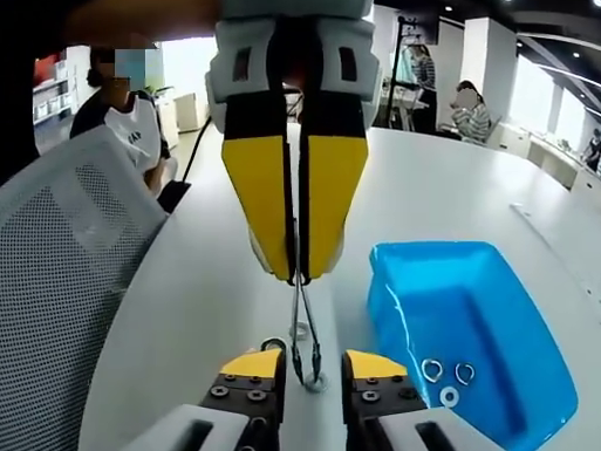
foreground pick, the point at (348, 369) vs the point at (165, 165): the point at (348, 369)
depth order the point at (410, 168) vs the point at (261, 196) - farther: the point at (410, 168)
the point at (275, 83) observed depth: 8.6 centimeters
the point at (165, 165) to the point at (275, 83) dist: 88.5 centimeters
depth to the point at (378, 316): 15.6 centimeters
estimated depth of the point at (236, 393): 7.0 centimeters
